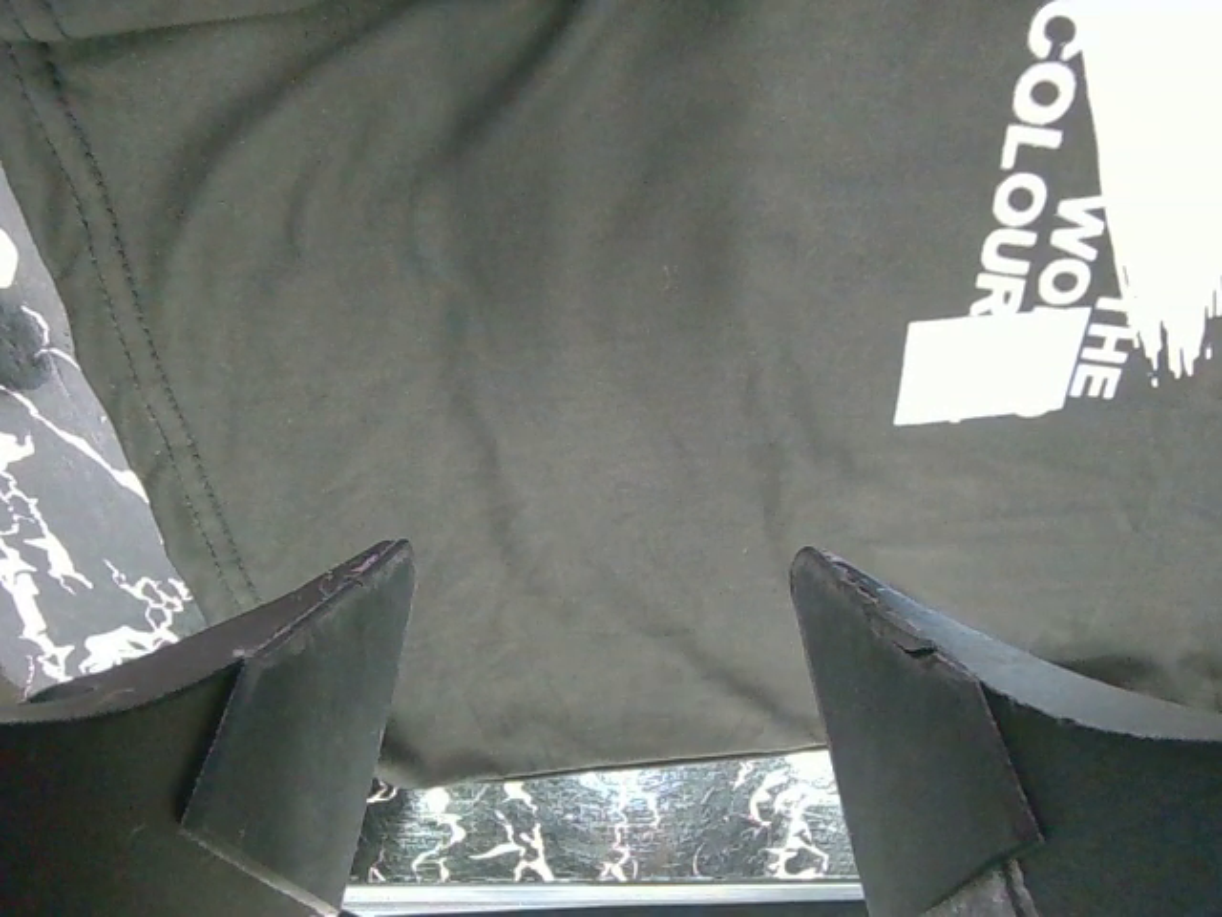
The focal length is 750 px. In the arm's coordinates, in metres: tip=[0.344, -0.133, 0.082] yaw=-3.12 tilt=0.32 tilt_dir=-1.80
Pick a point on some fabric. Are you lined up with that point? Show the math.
Fabric: pixel (617, 304)
Going straight down, the gripper lands at: (587, 398)
Offset right in the picture ≈ 0.008 m
Offset up in the picture ≈ 0.028 m
Picture right, in the arm's axes = (cos(yaw), sin(yaw)) = (cos(-3.12), sin(-3.12)) = (-1.000, -0.022)
Picture up, in the arm's axes = (-sin(yaw), cos(yaw)) = (0.022, -1.000)
Move = offset right * picture right + offset up * picture up = 0.008 * (-1.000, -0.022) + 0.028 * (0.022, -1.000) = (-0.007, -0.028) m
New position = tip + move = (0.344, -0.133) + (-0.007, -0.028) = (0.337, -0.161) m
Length of the move = sqrt((-0.007)^2 + (-0.028)^2) = 0.029 m
Lined up (within 0.02 m)? 0.029 >= 0.02, so no
